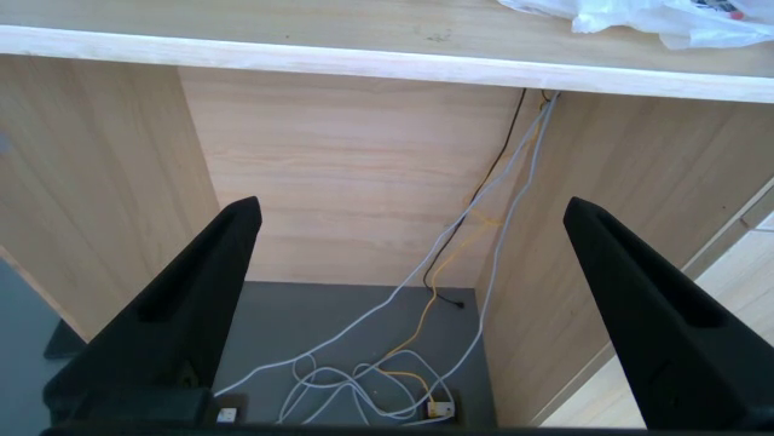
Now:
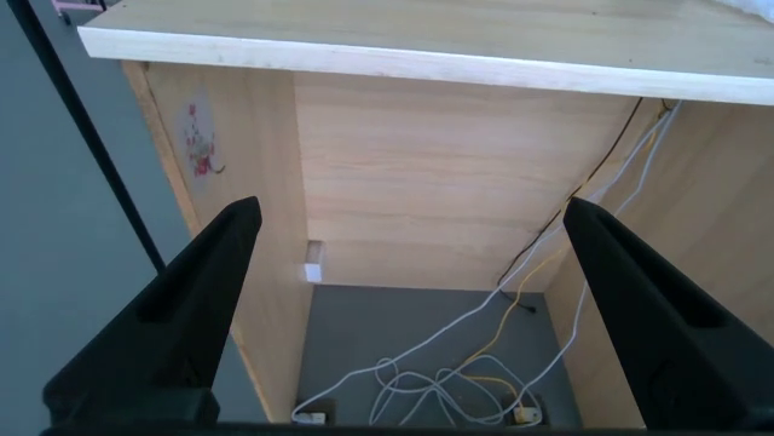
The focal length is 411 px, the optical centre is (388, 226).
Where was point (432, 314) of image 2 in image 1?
[358, 309]
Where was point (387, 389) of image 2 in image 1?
[301, 384]
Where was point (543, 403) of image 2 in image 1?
[459, 398]
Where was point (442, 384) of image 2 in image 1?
[357, 379]
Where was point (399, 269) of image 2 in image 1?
[325, 264]
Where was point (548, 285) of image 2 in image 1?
[477, 280]
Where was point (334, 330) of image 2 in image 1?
[257, 324]
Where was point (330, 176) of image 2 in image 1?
[236, 170]
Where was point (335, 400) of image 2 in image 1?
[245, 395]
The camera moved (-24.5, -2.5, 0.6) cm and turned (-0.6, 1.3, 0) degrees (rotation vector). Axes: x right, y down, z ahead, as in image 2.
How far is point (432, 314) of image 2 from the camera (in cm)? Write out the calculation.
Match in image 1: (358, 309)
Lens distortion: small
Without the rotation = (358, 309) rotated by (0.6, -1.3, 0) degrees = (349, 305)
Parallax in x = 349 − 432 = -83 px
Pixels from centre = 349 − 388 = -39 px
Depth = (focal length × move right − pixels from centre × move ahead) ÷ parallax = (411 × (-24.5) − (-39) × 0.6) ÷ (-83) = (-10069.5 − (-23.4)) ÷ (-83) = -10046.1 ÷ (-83) = 121.0 cm
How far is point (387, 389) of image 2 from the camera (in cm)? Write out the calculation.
Match in image 1: (301, 384)
Lens distortion: small
Without the rotation = (301, 384) rotated by (0.6, -1.3, 0) degrees = (292, 380)
Parallax in x = 292 − 387 = -95 px
Pixels from centre = 292 − 388 = -96 px
Depth = (focal length × move right − pixels from centre × move ahead) ÷ parallax = (411 × (-24.5) − (-96) × 0.6) ÷ (-95) = (-10069.5 − (-57.6)) ÷ (-95) = -10011.9 ÷ (-95) = 105.4 cm
